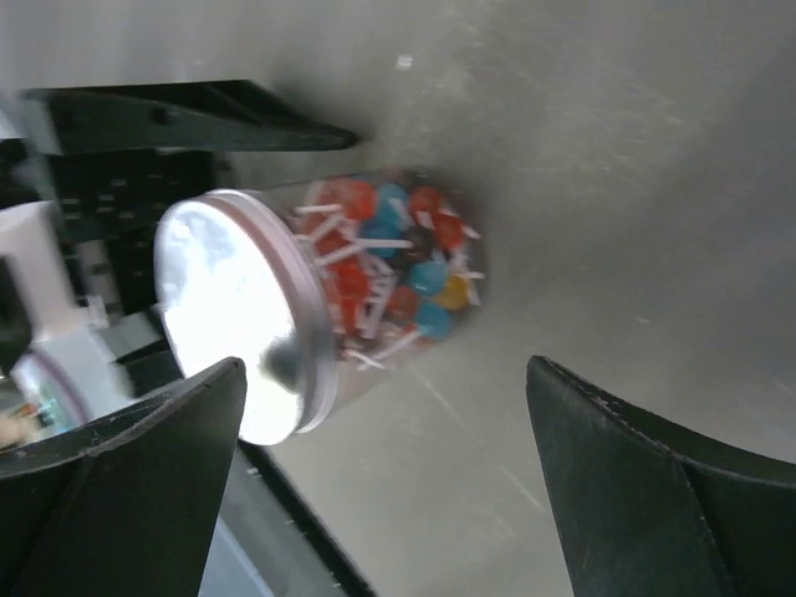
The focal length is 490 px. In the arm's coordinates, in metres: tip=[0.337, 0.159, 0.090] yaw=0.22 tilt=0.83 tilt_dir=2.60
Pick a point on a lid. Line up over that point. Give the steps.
Lid: at (239, 289)
Going straight down, the gripper lands at: (502, 302)
Offset right in the image ≈ -0.043 m
Offset up in the image ≈ 0.021 m
Image right, in the arm's axes = (cos(yaw), sin(yaw)) = (cos(0.22), sin(0.22)) = (0.976, 0.218)
Image up, in the arm's axes = (-sin(yaw), cos(yaw)) = (-0.218, 0.976)
Move = offset right · image right + offset up · image up = -0.043 · (0.976, 0.218) + 0.021 · (-0.218, 0.976) = (-0.047, 0.011) m
New position = tip + move = (0.337, 0.159) + (-0.047, 0.011) = (0.290, 0.170) m
Length of the move = √((-0.047)² + 0.011²) = 0.048 m
Already lined up (within 0.02 m)? 0.048 ≥ 0.02, so no
